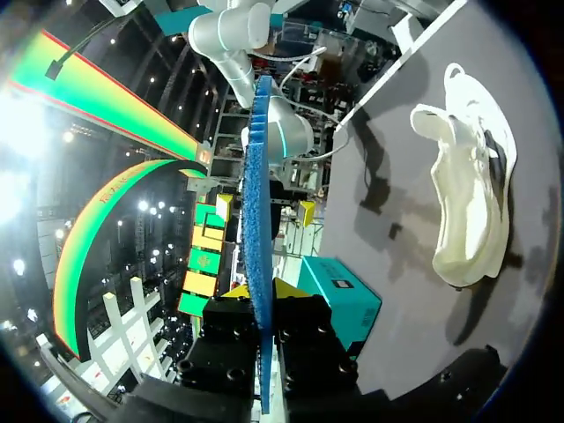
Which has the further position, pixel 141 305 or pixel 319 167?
pixel 141 305

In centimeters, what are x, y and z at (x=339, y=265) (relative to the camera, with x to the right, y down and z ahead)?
(22.5, 19.3, 61.7)

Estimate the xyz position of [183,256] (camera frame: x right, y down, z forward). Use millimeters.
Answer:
(-3526, 1740, 6360)

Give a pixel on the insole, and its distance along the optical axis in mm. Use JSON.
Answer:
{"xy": [256, 221], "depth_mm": 61}

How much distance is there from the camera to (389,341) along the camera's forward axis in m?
0.272

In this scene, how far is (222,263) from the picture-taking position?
619.6 centimetres

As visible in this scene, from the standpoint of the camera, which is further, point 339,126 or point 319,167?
point 319,167

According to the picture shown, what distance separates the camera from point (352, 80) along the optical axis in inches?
87.93

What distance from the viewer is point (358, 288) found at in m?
0.428

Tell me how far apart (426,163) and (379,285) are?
0.304m

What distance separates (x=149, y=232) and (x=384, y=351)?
5.988 m

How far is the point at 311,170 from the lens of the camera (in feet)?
8.256

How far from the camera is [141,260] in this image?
4.355 m

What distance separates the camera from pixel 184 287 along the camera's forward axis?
603.3cm

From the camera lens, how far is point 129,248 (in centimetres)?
387.7

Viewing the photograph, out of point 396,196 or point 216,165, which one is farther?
point 216,165

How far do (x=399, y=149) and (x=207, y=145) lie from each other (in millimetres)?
6341

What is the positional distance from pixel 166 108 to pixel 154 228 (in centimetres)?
358.7
